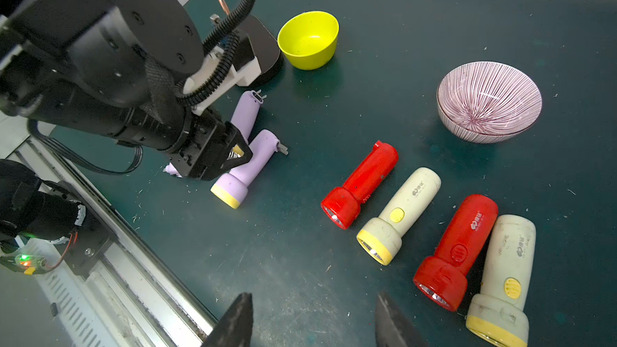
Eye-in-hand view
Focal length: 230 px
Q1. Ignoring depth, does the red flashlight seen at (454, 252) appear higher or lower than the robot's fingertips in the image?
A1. higher

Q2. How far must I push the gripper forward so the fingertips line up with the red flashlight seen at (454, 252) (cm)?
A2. 12.3 cm

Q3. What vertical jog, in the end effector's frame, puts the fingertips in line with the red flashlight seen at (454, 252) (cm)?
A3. down: 9.0 cm

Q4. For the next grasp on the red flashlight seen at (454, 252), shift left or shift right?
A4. right

